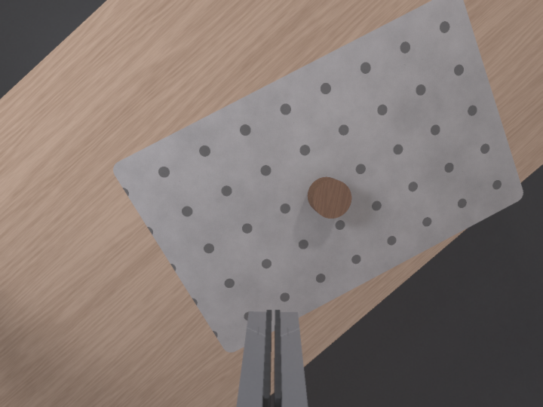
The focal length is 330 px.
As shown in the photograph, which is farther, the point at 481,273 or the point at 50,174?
the point at 481,273

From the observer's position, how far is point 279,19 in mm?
387

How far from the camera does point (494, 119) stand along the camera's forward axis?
17.46 inches

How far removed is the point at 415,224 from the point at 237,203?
0.251m

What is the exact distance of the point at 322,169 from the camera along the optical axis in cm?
42.7

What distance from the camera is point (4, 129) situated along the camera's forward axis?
1.225 feet

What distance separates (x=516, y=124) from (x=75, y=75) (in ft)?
1.855

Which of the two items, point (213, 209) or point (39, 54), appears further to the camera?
point (39, 54)

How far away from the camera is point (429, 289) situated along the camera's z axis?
1.222 m

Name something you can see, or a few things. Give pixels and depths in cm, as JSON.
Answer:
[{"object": "cylinder", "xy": [329, 197], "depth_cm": 40.4}]

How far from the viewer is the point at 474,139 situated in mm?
445

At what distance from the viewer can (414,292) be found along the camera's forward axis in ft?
3.991

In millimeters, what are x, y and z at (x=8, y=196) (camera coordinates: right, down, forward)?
(-311, -8, 388)

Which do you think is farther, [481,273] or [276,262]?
[481,273]

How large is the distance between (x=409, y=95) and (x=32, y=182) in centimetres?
47.7

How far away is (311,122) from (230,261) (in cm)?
21.0

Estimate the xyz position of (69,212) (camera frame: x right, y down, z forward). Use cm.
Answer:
(-24.7, 1.2, 39.9)

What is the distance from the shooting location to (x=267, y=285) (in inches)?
17.69
